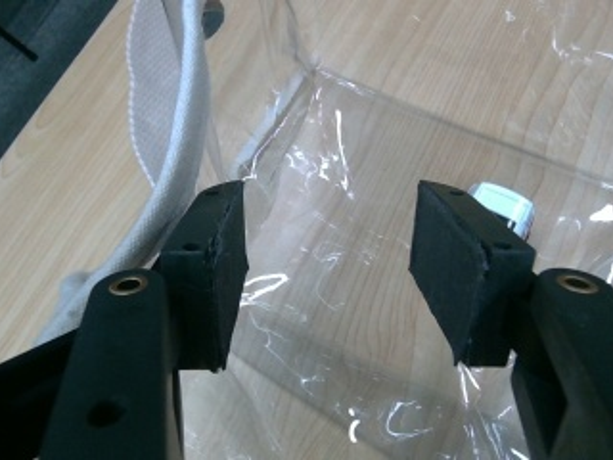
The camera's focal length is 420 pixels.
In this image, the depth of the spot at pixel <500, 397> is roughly 8.7 inches.
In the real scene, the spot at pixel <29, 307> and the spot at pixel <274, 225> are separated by 7.3 inches, point to point.
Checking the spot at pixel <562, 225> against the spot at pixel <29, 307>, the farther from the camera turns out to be the spot at pixel <29, 307>.
